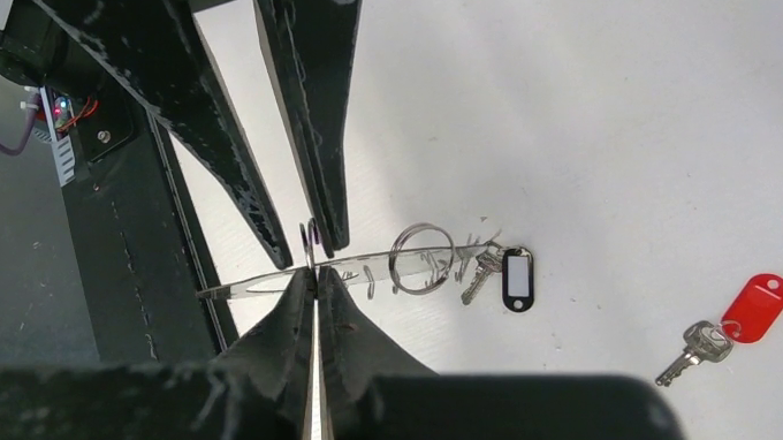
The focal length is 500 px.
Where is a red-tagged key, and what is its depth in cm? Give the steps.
Location: (759, 304)
Opposite edges: (733, 339), (778, 277)
Size in pixels = √((778 - 733)² + (339 - 277)²) = 77 px
Real size ≈ 4.9 cm
Depth = focal length · real size / size in pixels = 500 · 4.9 / 77 = 31.8 cm
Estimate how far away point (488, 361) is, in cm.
36.8
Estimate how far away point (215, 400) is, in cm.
3.2
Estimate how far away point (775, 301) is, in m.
0.312
